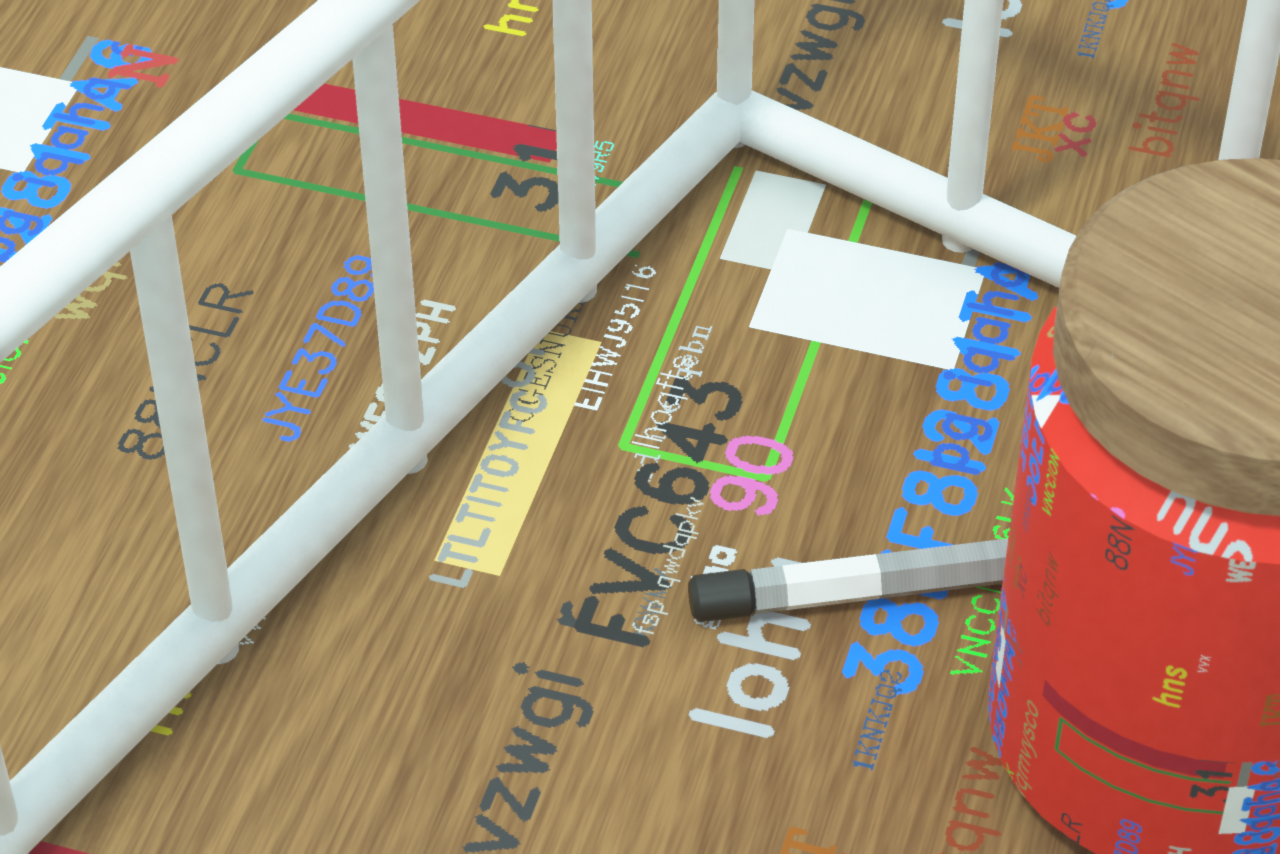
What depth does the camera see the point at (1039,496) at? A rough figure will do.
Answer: 45 centimetres
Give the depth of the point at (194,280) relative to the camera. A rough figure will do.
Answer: 58 centimetres
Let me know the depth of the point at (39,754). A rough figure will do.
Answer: 49 centimetres
